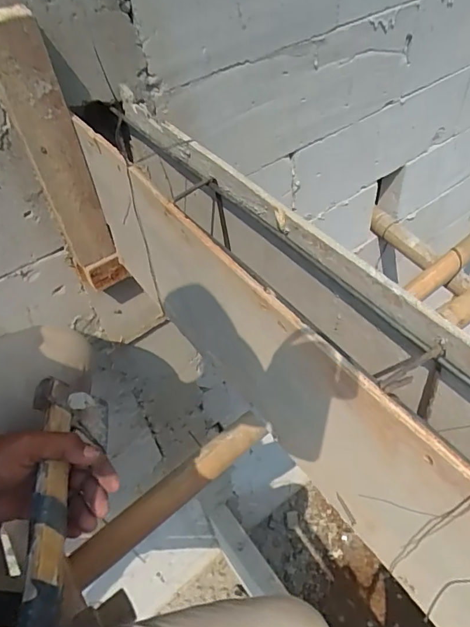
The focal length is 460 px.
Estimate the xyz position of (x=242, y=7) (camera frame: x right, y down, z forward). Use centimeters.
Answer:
(1.0, -45.6, 65.0)

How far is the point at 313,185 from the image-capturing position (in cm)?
101.7

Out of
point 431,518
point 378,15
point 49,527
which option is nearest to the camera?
point 431,518

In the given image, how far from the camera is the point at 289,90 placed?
2.622 feet

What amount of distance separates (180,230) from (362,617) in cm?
246.5

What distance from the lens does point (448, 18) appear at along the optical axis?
914mm

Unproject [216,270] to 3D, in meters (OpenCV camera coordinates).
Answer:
(-0.015, -0.037, 0.394)

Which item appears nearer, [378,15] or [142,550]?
[378,15]

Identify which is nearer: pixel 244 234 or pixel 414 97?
pixel 244 234

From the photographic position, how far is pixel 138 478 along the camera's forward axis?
53.20 inches

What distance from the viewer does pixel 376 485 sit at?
358 mm

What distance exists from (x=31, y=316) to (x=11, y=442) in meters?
0.38

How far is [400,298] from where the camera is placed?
1.096 feet

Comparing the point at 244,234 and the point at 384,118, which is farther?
the point at 384,118

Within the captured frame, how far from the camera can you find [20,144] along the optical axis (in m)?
0.57

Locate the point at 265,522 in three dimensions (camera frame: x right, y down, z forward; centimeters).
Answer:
(17.4, 113.0, 258.5)

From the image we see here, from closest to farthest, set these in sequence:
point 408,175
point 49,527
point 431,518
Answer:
1. point 431,518
2. point 49,527
3. point 408,175

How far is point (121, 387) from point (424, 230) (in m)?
1.12

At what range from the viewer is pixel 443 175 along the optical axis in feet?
4.42

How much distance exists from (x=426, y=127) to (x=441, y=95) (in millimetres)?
81

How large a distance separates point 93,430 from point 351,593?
230.1 centimetres

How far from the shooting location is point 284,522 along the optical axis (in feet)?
8.40

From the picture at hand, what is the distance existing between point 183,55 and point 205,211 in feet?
0.82
